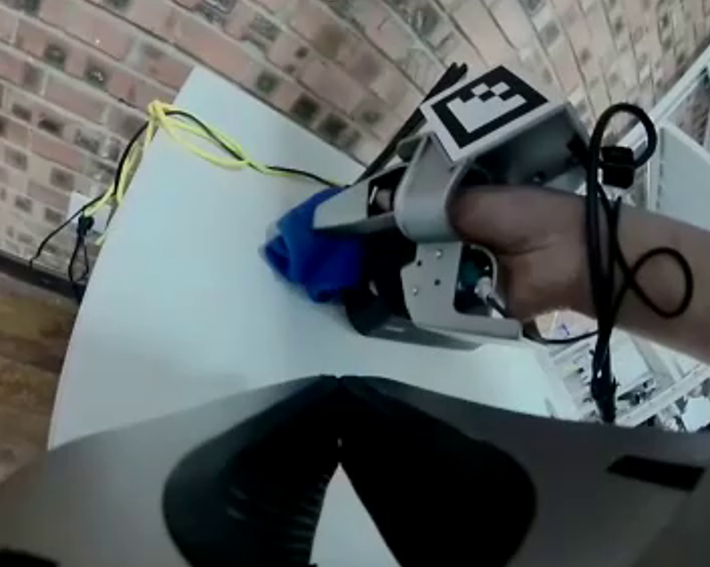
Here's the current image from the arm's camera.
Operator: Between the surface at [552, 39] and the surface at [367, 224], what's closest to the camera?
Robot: The surface at [367, 224]
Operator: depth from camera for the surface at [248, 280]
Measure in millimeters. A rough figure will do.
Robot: Approximately 224mm
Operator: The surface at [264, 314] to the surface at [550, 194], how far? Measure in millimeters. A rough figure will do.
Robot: Approximately 195mm
